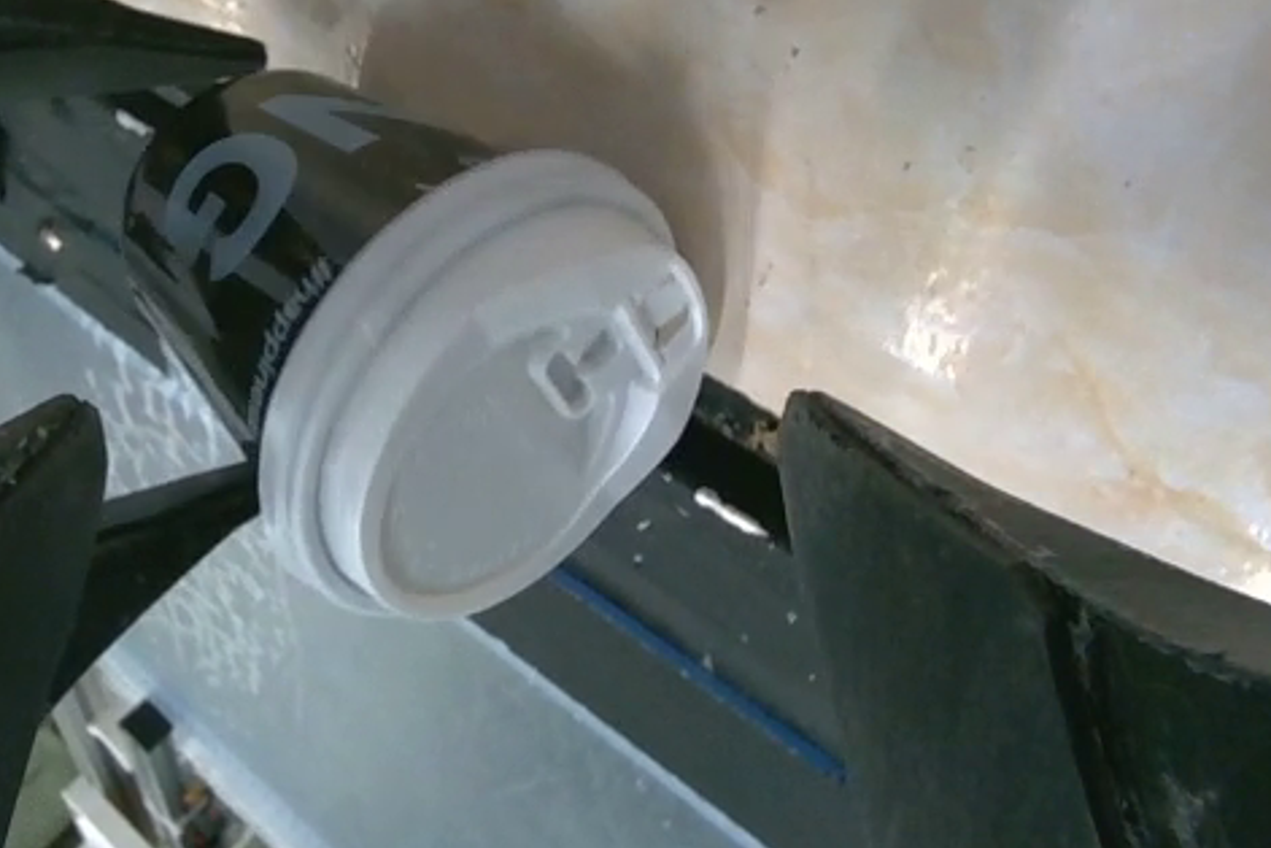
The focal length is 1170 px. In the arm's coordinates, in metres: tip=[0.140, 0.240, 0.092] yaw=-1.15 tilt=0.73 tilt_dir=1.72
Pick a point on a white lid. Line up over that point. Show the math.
White lid: pixel (489, 382)
Where the gripper would land: (764, 145)
Gap right in the picture ≈ -0.011 m
Gap up in the picture ≈ -0.019 m
Picture right, in the arm's axes = (cos(yaw), sin(yaw)) = (cos(-1.15), sin(-1.15)) = (0.408, -0.913)
Picture up, in the arm's axes = (-sin(yaw), cos(yaw)) = (0.913, 0.408)
Move = gap right × picture right + gap up × picture up = -0.011 × (0.408, -0.913) + (-0.019) × (0.913, 0.408) = (-0.022, 0.002) m
Goal = tip + move = (0.140, 0.240) + (-0.022, 0.002) = (0.118, 0.242) m
Length of the move = √((-0.022)² + 0.002²) = 0.022 m
Lined up before moving (within 0.02 m)? 0.022 ≥ 0.02, so no
